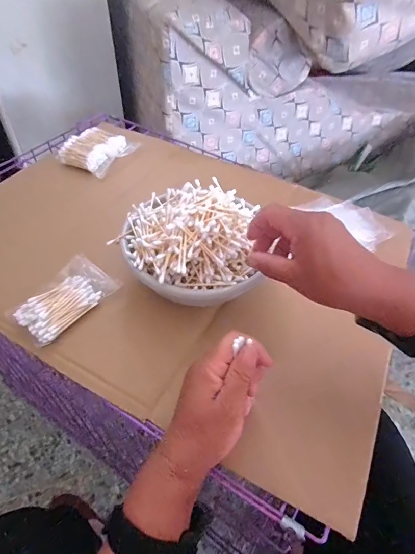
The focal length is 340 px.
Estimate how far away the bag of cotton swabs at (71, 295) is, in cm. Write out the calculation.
Opposite edges: (29, 333), (101, 270)
Actual span ~ 11.5 cm
Span in the image = sqrt((101 - 29)**2 + (333 - 270)**2) = 96 px
Depth = focal length * actual span / span in the image = 340 * 11.5 / 96 = 40.7 cm
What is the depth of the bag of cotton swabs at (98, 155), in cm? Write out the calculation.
Opposite edges: (58, 157), (139, 144)
Actual span ~ 15.2 cm
Span in the image = sqrt((139 - 58)**2 + (157 - 144)**2) = 82 px
Depth = focal length * actual span / span in the image = 340 * 15.2 / 82 = 63.0 cm
